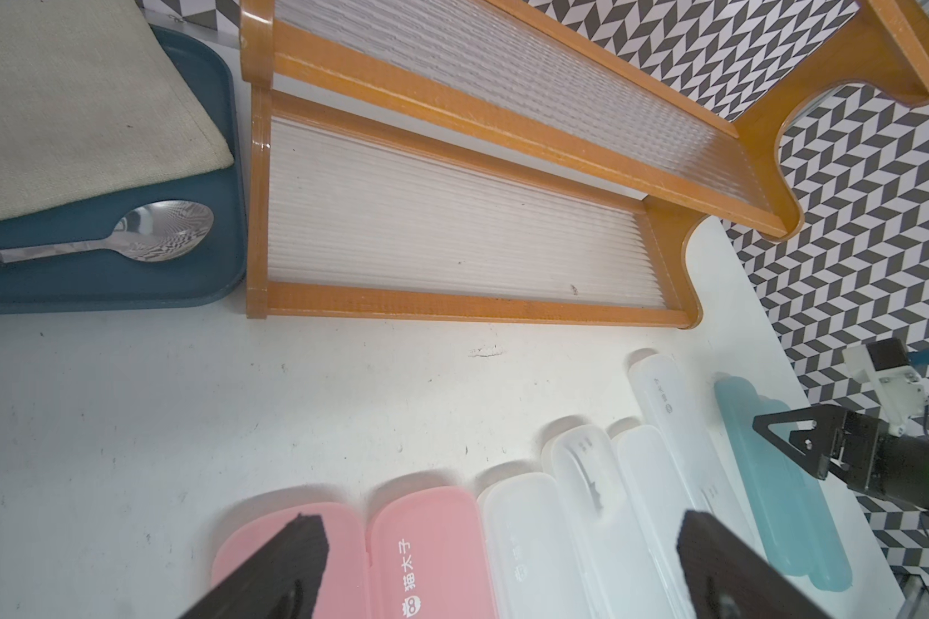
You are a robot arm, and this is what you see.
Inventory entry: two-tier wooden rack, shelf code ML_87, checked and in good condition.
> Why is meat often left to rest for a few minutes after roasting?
Resting helps the meat hold on to its juices when it is cut.
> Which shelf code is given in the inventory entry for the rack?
The shelf code given is ML_87.
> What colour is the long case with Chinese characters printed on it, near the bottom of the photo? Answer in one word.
Pink
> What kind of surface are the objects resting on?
They are resting on a plain white surface with a few small marks on it.
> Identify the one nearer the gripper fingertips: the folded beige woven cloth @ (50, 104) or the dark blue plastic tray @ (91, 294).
The dark blue plastic tray
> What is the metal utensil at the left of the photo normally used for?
It is normally used for scooping, stirring or eating food.
